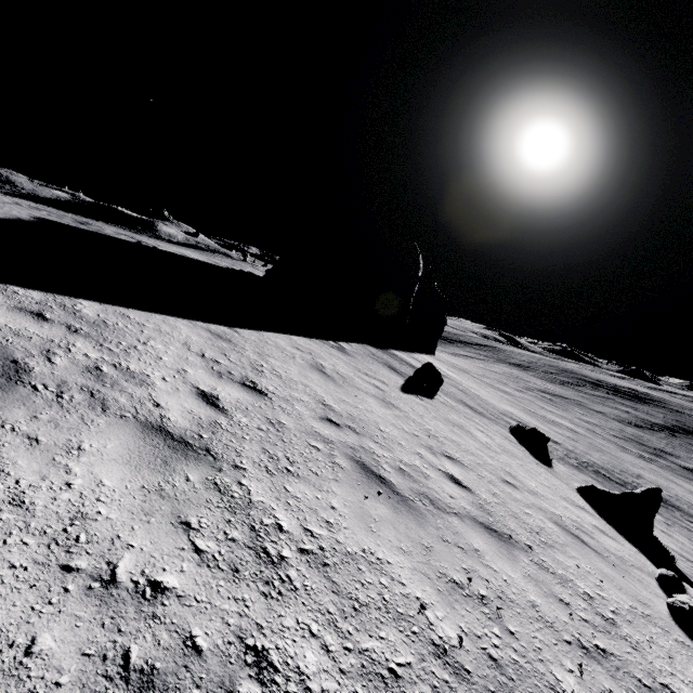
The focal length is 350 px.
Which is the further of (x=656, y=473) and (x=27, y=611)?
(x=656, y=473)

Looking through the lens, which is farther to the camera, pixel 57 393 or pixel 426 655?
pixel 57 393

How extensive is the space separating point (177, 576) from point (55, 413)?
1.81m

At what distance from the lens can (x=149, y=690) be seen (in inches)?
61.4

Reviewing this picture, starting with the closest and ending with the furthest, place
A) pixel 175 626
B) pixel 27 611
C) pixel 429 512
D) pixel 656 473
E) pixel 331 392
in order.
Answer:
pixel 27 611 → pixel 175 626 → pixel 429 512 → pixel 331 392 → pixel 656 473

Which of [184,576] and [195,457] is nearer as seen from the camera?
[184,576]

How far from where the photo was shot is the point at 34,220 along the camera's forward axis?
33.0ft

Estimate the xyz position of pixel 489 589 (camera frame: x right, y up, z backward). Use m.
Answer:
(1.44, -2.45, -3.49)

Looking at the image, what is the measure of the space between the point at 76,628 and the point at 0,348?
297cm

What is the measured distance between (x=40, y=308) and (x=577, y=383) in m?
64.1

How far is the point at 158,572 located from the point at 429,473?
4.37 meters

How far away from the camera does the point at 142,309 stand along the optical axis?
640cm

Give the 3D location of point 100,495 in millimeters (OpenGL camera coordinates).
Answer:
(-1682, -1016, -2365)

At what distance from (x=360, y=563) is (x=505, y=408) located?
2101 cm

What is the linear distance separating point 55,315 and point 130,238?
15.9 metres

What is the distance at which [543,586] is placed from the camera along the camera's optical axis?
4020mm

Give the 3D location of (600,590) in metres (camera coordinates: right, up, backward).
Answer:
(3.36, -3.23, -4.59)

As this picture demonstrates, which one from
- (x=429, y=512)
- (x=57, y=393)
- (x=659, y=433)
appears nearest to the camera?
(x=57, y=393)

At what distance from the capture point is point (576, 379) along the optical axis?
5753 centimetres

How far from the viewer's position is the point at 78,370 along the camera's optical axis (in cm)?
362

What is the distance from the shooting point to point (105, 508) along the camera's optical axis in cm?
229

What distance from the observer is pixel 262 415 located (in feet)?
15.6

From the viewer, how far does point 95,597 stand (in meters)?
1.79
